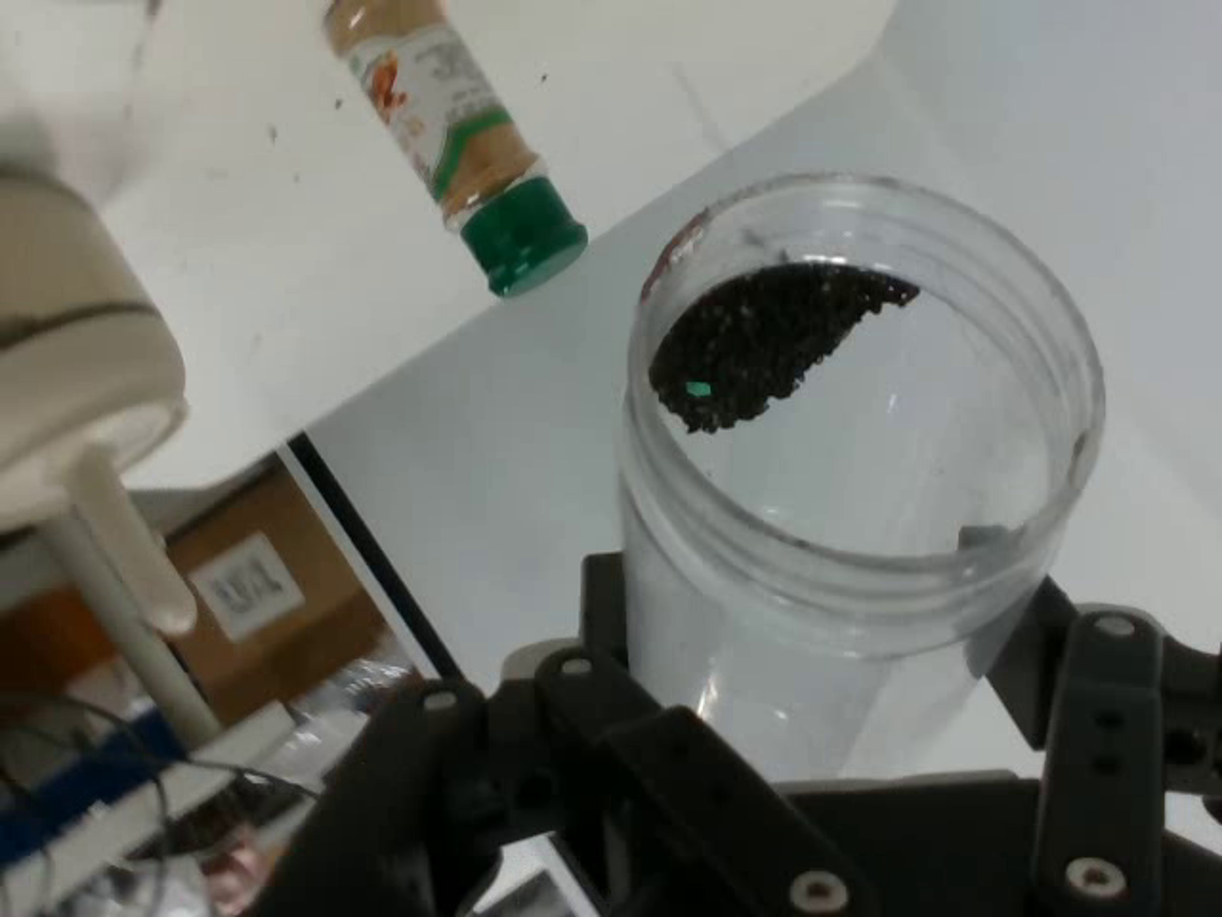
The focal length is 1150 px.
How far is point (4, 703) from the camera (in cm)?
121.1
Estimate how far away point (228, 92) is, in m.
0.366
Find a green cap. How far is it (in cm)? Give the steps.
Pixel: (524, 237)
Opposite edges: (481, 265), (566, 209)
Size in pixels = √((566 − 481)² + (265 − 209)²) = 102 px
Physical size ≈ 3.1 cm
Depth = focal length × physical size / size in pixels = 1150 × 3.1 / 102 = 35.0 cm
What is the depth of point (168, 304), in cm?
49.6
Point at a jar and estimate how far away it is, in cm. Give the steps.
Pixel: (430, 94)
Opposite edges: (411, 159), (499, 102)
Size in pixels = √((499 − 411)² + (159 − 102)²) = 105 px
Physical size ≈ 3.2 cm
Depth = focal length × physical size / size in pixels = 1150 × 3.2 / 105 = 35.0 cm
